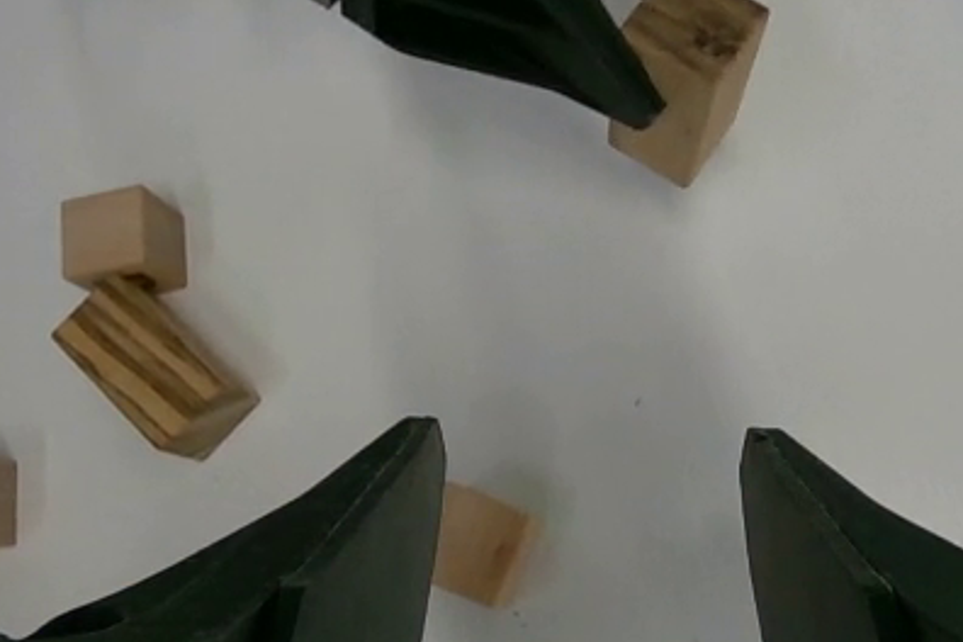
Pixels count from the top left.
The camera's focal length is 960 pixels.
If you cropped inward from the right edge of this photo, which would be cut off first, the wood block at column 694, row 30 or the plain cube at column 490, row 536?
the wood block
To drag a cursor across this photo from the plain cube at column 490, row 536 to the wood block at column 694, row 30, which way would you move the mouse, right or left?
right
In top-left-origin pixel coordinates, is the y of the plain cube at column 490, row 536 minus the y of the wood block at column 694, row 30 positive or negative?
positive
